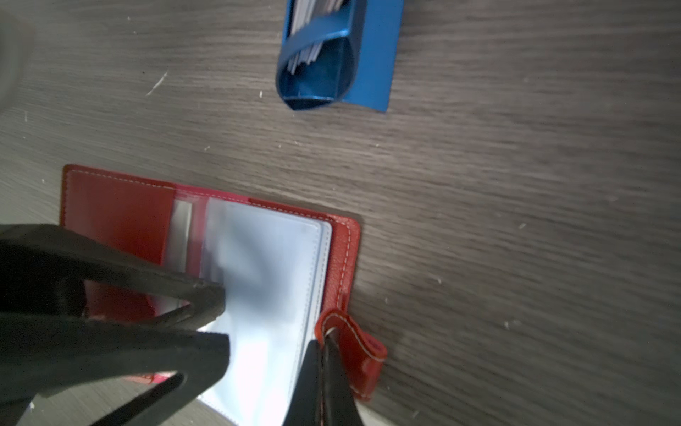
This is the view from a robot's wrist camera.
So how far away from us is pixel x=422, y=314 in this picture? No need to be exact. Tell me briefly.
About 9 centimetres.

Along the viewing direction, how far away is pixel x=160, y=92? No need to be exact. Tell me briefly.
I'd say 15 centimetres.

whats closer to the camera pixel x=236, y=205 or pixel x=587, y=382
Tell me briefly.
Pixel x=587, y=382, it seems.

Pixel x=372, y=378 vs pixel x=162, y=72: is the first one nearer the camera? Write 1 for yes and 0 for no.
1

Could you estimate how far pixel x=494, y=299 is from the camera? No need to be exact. Tell me briefly.
Estimated at 8 centimetres.

What's the as-the-crow-flies distance from pixel x=236, y=205 to pixel x=587, y=382? No need to be exact. Tell me briefly.
Somewhere around 14 centimetres.

